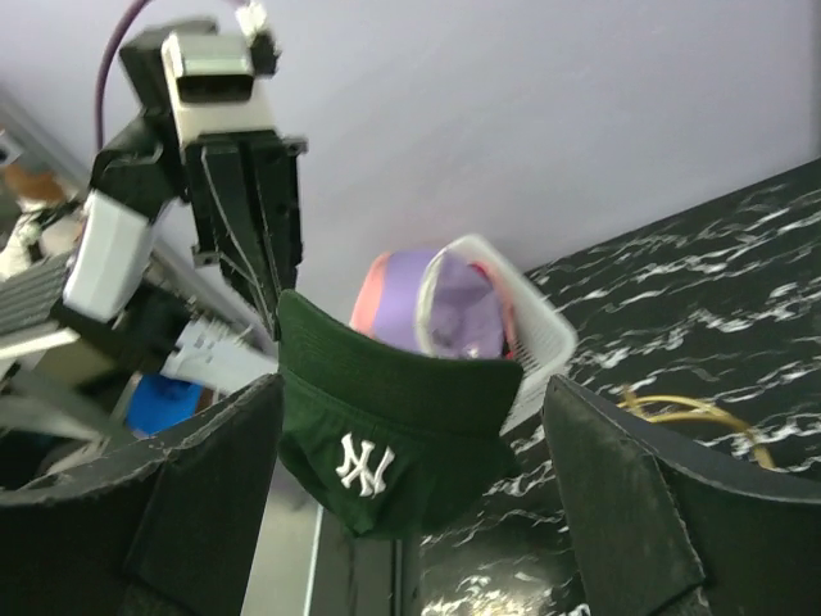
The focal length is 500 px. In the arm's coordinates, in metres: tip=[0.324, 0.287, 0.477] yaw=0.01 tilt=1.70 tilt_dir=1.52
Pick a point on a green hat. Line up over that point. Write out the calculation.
Green hat: pixel (391, 442)
Spot straight below the gripper: below the picture
Gap right in the picture ≈ -0.072 m
Gap up in the picture ≈ 0.072 m
Picture right, in the arm's axes = (cos(yaw), sin(yaw)) = (cos(0.01), sin(0.01)) = (1.000, 0.010)
Picture up, in the arm's axes = (-sin(yaw), cos(yaw)) = (-0.010, 1.000)
Move = gap right × picture right + gap up × picture up = -0.072 × (1.000, 0.010) + 0.072 × (-0.010, 1.000) = (-0.073, 0.071) m
New position = tip + move = (0.324, 0.287) + (-0.073, 0.071) = (0.251, 0.358) m
Distance to move = √((-0.073)² + 0.071²) = 0.102 m
Lined up before the move (within 0.02 m)? 0.102 ≥ 0.02, so no
